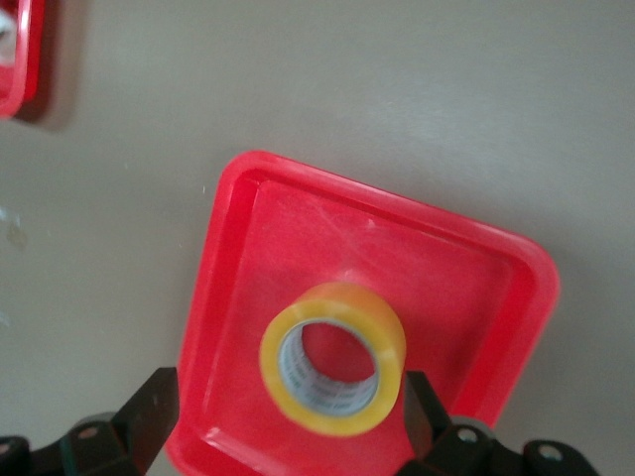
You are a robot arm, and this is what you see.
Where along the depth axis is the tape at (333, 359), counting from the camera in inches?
13.7 inches
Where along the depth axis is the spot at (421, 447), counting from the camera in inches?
4.8 inches
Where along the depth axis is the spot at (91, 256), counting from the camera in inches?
16.3 inches
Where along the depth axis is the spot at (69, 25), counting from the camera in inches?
14.6 inches
